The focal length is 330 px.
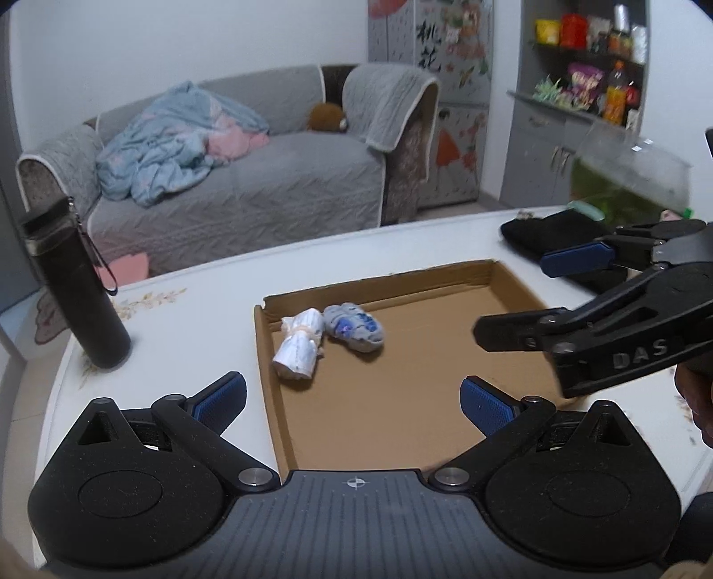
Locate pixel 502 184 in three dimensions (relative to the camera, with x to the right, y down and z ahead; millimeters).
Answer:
(767, -627, 1552)

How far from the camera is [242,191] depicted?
104.8cm

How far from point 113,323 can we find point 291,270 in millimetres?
267

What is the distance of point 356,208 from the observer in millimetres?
1249

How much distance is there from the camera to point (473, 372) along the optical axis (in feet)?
1.115

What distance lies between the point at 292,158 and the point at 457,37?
3.205 feet

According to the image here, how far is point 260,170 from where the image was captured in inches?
42.90

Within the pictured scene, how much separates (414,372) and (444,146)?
1.461 meters

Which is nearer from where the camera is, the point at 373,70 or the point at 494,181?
the point at 373,70

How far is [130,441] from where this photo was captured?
0.063 m

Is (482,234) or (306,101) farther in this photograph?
(306,101)

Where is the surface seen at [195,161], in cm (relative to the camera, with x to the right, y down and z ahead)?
(-57.8, -51.4, 103.4)

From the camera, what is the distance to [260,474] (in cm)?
6.2

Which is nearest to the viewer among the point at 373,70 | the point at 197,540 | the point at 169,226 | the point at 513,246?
the point at 197,540

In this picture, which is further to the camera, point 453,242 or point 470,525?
point 453,242

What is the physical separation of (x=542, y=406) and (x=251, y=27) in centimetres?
184.1

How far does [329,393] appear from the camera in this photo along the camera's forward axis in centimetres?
32.6

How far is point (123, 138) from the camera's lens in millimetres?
1007

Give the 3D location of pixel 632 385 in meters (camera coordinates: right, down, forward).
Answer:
(0.354, 0.104, 0.310)

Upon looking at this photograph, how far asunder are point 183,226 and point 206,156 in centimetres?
29.4

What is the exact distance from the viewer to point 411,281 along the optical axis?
415 millimetres

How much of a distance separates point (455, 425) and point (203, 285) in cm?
39.4

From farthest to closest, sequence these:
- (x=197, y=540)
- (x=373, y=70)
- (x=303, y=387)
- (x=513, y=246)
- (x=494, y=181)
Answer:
(x=494, y=181), (x=373, y=70), (x=513, y=246), (x=303, y=387), (x=197, y=540)
